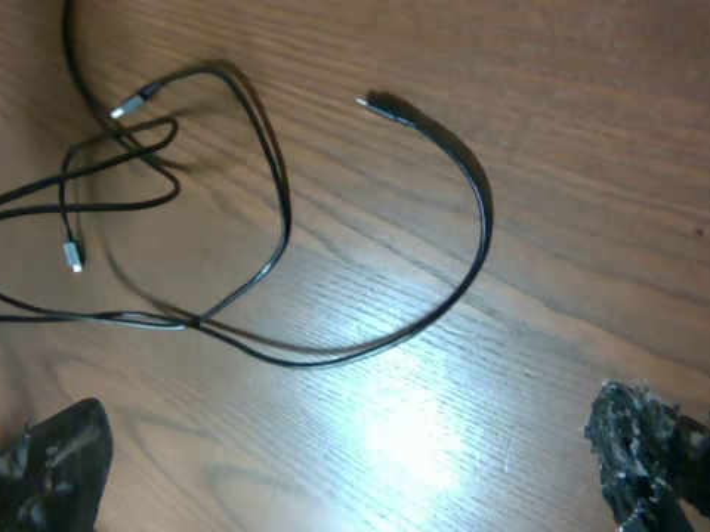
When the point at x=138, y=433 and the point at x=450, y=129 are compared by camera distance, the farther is the point at x=138, y=433.
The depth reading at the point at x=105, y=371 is 42.1 cm.
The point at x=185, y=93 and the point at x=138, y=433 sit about 29.5 cm from each other.
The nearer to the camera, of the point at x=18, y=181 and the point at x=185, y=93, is the point at x=185, y=93.
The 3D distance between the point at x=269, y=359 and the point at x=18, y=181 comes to 29.4 cm.
